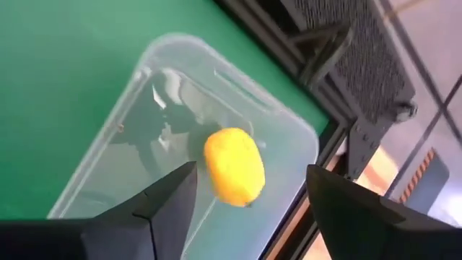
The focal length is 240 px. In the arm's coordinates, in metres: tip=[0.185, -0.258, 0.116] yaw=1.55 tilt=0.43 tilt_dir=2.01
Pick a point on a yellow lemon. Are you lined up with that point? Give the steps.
Yellow lemon: pixel (233, 158)
Where the gripper would land: (195, 130)
Error right in the picture ~ 0.017 m
Error up in the picture ~ -0.015 m
Picture right, in the arm's axes = (cos(yaw), sin(yaw)) = (cos(1.55), sin(1.55)) = (0.021, 1.000)
Picture up, in the arm's axes = (-sin(yaw), cos(yaw)) = (-1.000, 0.021)
Move = error right * picture right + error up * picture up = 0.017 * (0.021, 1.000) + (-0.015) * (-1.000, 0.021) = (0.015, 0.017) m
Target = tip + move = (0.185, -0.258) + (0.015, 0.017) = (0.200, -0.241) m
Length of the move = sqrt(0.015**2 + 0.017**2) = 0.023 m
Lined up (within 0.02 m)? 0.023 >= 0.02, so no
